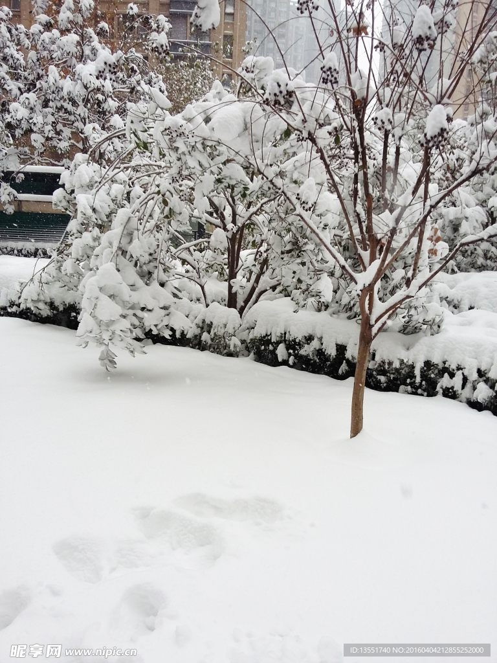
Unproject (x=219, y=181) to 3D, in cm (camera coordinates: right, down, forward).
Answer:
(-24, -126, 381)

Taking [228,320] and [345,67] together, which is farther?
[228,320]

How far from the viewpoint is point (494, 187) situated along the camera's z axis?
313 inches

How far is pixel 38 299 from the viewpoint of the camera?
6.21 m

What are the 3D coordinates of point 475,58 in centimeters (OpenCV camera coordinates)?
(203, -243, 402)

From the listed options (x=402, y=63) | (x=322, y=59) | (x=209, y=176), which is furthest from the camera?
(x=209, y=176)

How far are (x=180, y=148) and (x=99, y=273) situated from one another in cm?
129

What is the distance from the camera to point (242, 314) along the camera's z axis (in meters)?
5.58

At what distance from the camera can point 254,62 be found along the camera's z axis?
3.74 metres

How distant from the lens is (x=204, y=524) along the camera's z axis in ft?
6.96

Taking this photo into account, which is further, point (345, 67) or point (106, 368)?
point (106, 368)

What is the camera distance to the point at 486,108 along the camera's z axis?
25.1 feet

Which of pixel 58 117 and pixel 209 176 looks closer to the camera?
pixel 209 176

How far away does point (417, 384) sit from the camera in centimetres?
419

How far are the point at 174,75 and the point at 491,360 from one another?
1988cm

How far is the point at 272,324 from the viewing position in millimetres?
5027

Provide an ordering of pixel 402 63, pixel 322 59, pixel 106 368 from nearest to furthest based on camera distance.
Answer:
1. pixel 402 63
2. pixel 322 59
3. pixel 106 368

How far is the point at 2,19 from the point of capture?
1307cm

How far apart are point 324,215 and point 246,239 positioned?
8.46 ft

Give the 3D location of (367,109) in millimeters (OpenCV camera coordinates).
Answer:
(786, -1466, 2984)

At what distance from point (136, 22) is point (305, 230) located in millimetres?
6428

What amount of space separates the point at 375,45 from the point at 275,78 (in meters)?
0.73

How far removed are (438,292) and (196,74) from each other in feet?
61.9
